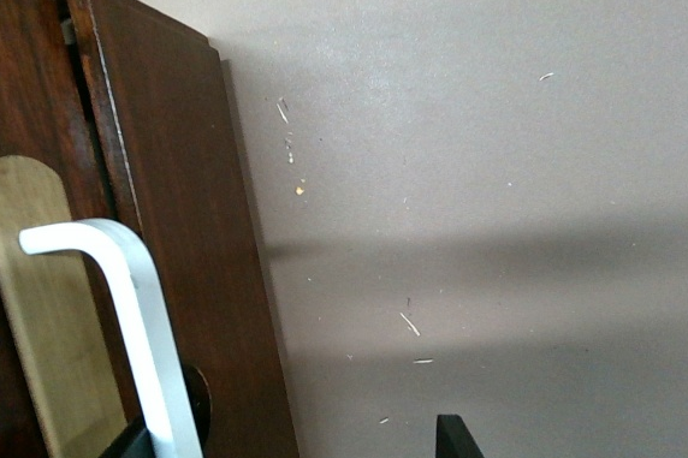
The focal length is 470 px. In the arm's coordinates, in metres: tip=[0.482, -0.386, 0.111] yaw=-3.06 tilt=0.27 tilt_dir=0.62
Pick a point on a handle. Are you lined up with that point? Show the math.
Handle: pixel (147, 354)
Spot straight below the gripper: (358, 310)
Error right in the image: about -0.033 m
Error up in the image: about 0.042 m, ignoring height (the point only appears below the landing spot because of the viewpoint)
Image right, in the arm's axes = (cos(yaw), sin(yaw)) = (cos(-3.06), sin(-3.06)) = (-0.997, -0.082)
Image up, in the arm's axes = (-sin(yaw), cos(yaw)) = (0.082, -0.997)
Move = error right * image right + error up * image up = -0.033 * (-0.997, -0.082) + 0.042 * (0.082, -0.997) = (0.036, -0.039) m
Target = tip + move = (0.482, -0.386) + (0.036, -0.039) = (0.518, -0.425) m
Length of the move = sqrt(0.036^2 + (-0.039)^2) = 0.053 m
Lined up (within 0.02 m)? 0.053 >= 0.02, so no
